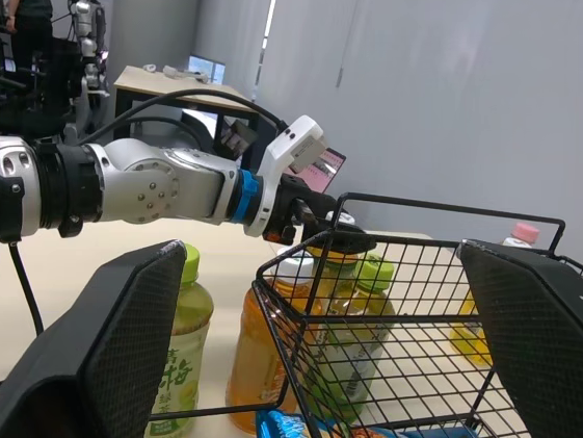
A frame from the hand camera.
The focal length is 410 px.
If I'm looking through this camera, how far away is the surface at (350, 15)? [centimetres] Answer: 117.9 cm
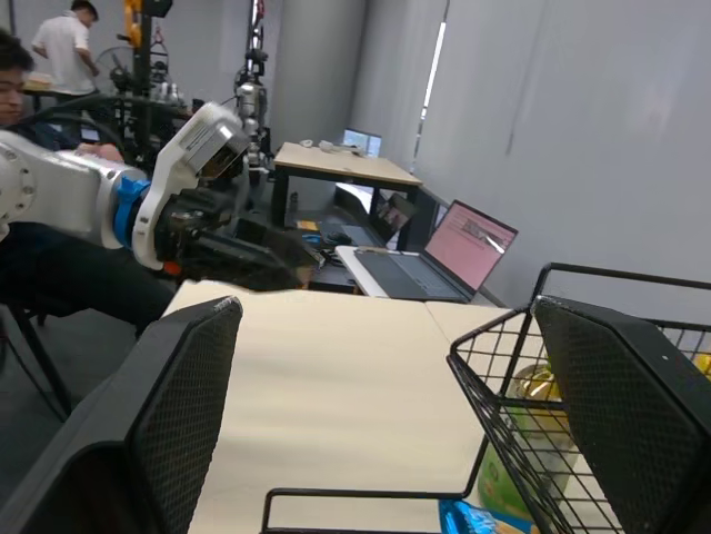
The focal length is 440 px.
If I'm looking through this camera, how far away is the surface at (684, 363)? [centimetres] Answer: 6.8 cm
